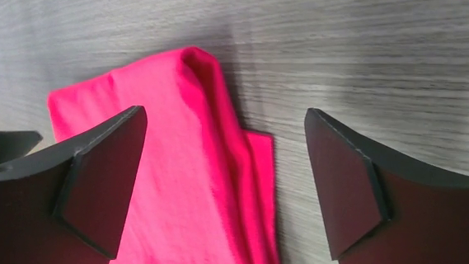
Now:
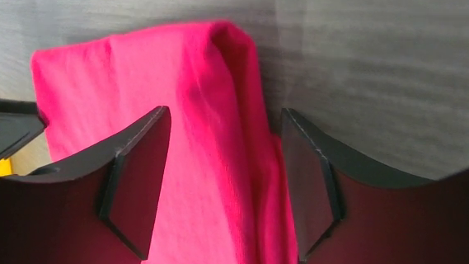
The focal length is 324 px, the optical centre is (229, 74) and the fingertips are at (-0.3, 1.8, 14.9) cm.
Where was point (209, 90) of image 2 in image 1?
[187, 98]
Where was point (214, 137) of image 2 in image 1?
[197, 137]
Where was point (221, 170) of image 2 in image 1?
[206, 164]
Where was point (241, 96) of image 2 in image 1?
[212, 101]
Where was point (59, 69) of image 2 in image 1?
[72, 104]
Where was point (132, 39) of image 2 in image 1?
[129, 70]
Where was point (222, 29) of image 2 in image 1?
[191, 52]
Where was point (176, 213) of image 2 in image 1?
[177, 206]
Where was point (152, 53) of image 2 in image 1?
[145, 77]
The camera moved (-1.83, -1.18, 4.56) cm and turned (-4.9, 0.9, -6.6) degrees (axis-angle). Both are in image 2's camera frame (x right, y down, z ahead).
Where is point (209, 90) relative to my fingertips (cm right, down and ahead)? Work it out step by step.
Match in image 1: (187, 98)
Lens distortion: small
Corrected for the turn = (187, 98) rotated by (4.9, -0.9, 6.6) degrees = (181, 65)
Shift in x = 181 - 209 = -28 px
Pixels from centre = 181 - 229 = -48 px
Depth = (focal length · move right - pixels from centre · move ahead) / shift = (324 · (-1.83) - (-48) · 4.56) / (-28) = (-592.92 - (-218.88)) / (-28) = -374.04 / (-28) = 13.4 cm
Right of the camera = (x - centre x) · depth / focal length = (209 - 229) · 13.4 / 324 = -0.8 cm
Down from the camera = (y - centre y) · depth / focal length = (90 - 74) · 13.4 / 324 = 0.7 cm
From the fingertips = (right, down, depth) - fingertips = (-0.8, 0.7, 13.4) - (-0.3, 1.8, 14.9) = (-0.5, -1.1, -1.5) cm
Is that point where the fingertips would close? no
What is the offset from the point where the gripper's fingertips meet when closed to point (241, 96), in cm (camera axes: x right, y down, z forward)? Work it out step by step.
Match in image 1: (212, 101)
Lens distortion: small
Corrected for the turn = (212, 101) rotated by (4.9, -0.9, 6.6) degrees = (206, 71)
Shift in x = 206 - 241 = -35 px
Pixels from centre = 206 - 229 = -23 px
Depth = (focal length · move right - pixels from centre · move ahead) / shift = (324 · (-1.83) - (-23) · 4.56) / (-35) = (-592.92 - (-104.88)) / (-35) = -488.04 / (-35) = 13.9 cm
Right of the camera = (x - centre x) · depth / focal length = (241 - 229) · 13.9 / 324 = 0.5 cm
Down from the camera = (y - centre y) · depth / focal length = (96 - 74) · 13.9 / 324 = 0.9 cm
From the fingertips = (right, down, depth) - fingertips = (0.5, 0.9, 13.9) - (-0.3, 1.8, 14.9) = (0.8, -0.9, -1.0) cm
Is that point where the fingertips would close? maybe
